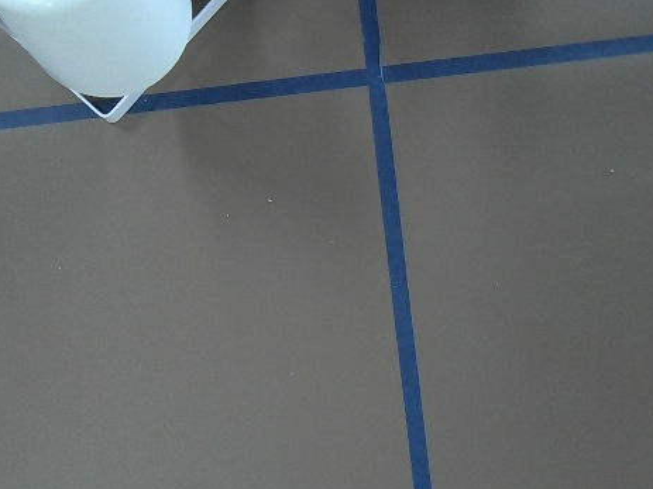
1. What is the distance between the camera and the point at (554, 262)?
It's about 14.9 in away.
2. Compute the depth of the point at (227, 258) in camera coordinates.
The depth is 14.7 in.
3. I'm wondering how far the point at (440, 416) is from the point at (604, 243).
They're about 5.3 in apart.
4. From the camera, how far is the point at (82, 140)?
About 14.7 in.
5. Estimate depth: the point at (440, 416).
Depth: 14.7 in.
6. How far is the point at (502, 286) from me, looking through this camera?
Roughly 14.8 in from the viewpoint.
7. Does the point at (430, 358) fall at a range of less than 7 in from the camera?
No.
